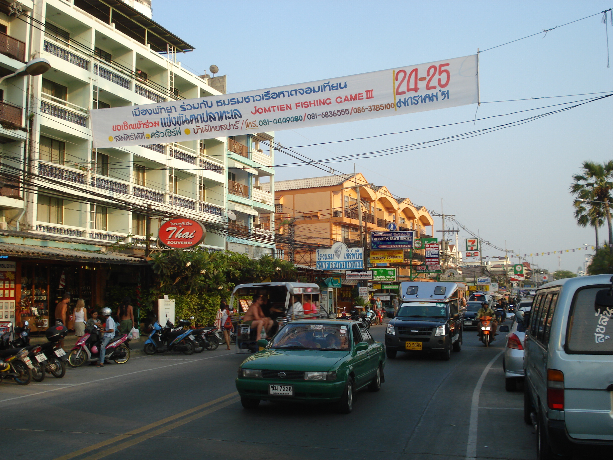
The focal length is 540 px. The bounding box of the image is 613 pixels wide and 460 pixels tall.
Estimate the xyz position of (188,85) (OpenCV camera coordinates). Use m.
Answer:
(-7.76, -9.54, 35.34)

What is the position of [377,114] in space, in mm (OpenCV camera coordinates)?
(1425, -2311, 10703)

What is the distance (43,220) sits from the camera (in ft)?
78.2

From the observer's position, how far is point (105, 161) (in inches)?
1088

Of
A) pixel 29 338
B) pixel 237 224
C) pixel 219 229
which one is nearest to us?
pixel 29 338

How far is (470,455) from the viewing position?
20.5ft

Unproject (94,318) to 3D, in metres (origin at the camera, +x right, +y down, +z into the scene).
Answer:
(-6.24, 2.60, 15.74)

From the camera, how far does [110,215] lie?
27969 millimetres

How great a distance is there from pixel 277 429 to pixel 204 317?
1860 cm

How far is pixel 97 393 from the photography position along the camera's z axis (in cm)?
1047

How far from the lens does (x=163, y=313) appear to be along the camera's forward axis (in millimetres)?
21453

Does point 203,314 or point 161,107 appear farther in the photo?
point 203,314

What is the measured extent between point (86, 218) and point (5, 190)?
404 centimetres

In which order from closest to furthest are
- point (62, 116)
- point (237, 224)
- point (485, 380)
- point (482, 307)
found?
point (485, 380) < point (482, 307) < point (62, 116) < point (237, 224)

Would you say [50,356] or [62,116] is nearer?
[50,356]

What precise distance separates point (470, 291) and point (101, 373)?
71.7 m

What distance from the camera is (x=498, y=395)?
33.7 feet

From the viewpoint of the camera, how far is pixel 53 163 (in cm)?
2383

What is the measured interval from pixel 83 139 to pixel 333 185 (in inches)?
1230

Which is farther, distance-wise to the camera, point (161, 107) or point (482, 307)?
point (482, 307)

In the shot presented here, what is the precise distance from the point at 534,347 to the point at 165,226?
18087 millimetres

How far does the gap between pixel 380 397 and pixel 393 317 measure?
786 cm

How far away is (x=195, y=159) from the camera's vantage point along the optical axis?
113ft
